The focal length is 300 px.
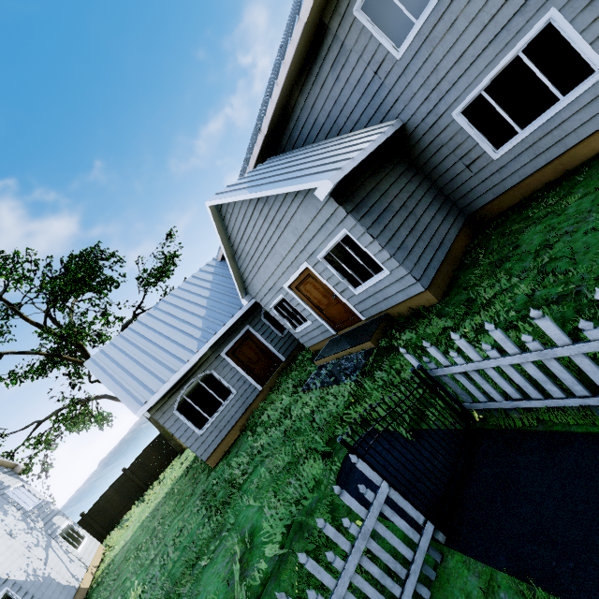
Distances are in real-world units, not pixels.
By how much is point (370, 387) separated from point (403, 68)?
6754 mm

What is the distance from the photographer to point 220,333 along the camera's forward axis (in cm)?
1197

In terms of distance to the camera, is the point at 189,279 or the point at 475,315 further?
the point at 189,279

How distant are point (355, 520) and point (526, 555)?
82.8 inches

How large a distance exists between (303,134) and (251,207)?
3084mm

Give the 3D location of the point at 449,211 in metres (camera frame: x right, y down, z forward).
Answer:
(3.77, -2.22, 7.52)

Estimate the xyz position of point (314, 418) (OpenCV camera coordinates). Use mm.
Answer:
(347, 2682, 6730)

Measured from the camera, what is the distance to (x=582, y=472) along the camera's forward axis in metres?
2.38

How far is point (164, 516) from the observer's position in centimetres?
1145

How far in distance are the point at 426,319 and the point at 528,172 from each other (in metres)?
3.87

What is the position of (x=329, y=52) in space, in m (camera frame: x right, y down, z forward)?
(0.72, -5.83, 7.09)

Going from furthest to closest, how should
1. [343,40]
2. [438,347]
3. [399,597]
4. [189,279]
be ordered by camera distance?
[189,279], [343,40], [438,347], [399,597]

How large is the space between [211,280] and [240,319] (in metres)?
3.25

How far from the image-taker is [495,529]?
2564 millimetres

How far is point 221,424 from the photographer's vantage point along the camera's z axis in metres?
11.3

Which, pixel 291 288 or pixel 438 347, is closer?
pixel 438 347

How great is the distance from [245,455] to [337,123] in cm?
985

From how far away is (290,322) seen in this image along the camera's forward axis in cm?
1090

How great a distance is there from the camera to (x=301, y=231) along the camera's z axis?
723 centimetres

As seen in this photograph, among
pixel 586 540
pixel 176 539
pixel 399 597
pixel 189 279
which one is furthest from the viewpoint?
pixel 189 279

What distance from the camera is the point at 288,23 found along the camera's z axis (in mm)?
9625

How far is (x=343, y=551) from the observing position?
12.0ft

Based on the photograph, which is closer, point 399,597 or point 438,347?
point 399,597
